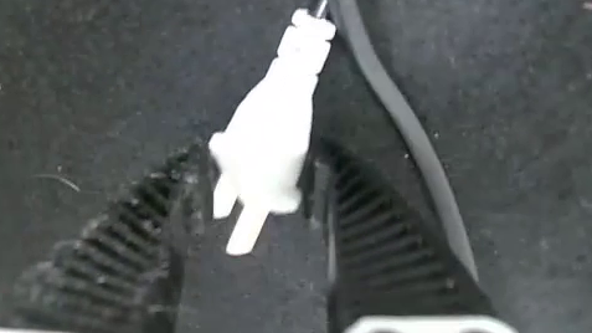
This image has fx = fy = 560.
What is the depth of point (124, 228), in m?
0.101
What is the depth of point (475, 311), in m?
0.084
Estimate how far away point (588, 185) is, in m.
0.133
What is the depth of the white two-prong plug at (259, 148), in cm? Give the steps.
Physical size ≈ 5.0 cm
Edge pixels: (238, 253), (282, 39)
Size in pixels = √((282 - 238)² + (253 - 39)²) = 218 px
Distance from the camera = focal length × physical size / size in pixels = 560 × 5.0 / 218 = 12.8 cm
